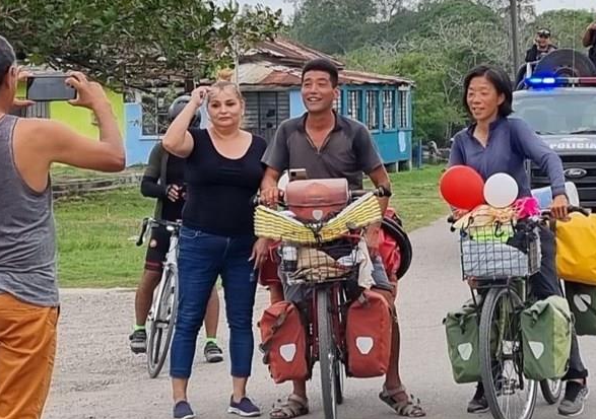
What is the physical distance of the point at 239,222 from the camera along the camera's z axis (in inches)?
287

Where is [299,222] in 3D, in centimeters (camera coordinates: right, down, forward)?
(1, 7, 680)

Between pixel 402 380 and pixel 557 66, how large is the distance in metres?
10.2

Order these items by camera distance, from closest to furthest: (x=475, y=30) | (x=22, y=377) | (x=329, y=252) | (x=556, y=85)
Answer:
(x=22, y=377) → (x=329, y=252) → (x=556, y=85) → (x=475, y=30)

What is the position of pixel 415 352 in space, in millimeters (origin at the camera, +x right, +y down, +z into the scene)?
(866, 1053, 9373)

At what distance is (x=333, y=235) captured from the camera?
6.79 metres

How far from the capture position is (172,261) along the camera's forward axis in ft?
29.8

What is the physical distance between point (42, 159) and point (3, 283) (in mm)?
523

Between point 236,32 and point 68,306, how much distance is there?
37.5 feet

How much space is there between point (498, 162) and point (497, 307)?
84 cm

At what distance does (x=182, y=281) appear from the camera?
7.40 metres

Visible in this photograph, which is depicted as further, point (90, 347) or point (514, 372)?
point (90, 347)

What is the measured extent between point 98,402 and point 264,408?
1.14 m

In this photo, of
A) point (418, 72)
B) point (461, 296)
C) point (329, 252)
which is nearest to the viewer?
point (329, 252)

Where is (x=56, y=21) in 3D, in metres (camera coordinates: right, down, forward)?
(-3.80, -2.96, 20.12)

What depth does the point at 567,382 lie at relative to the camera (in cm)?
733

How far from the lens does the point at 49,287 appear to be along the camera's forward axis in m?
5.29

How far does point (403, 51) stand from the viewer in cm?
6296

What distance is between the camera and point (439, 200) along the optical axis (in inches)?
1040

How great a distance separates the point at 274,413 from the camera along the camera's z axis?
7402 millimetres

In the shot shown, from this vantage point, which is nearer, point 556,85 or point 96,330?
point 96,330

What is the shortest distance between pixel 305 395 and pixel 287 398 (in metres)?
0.26
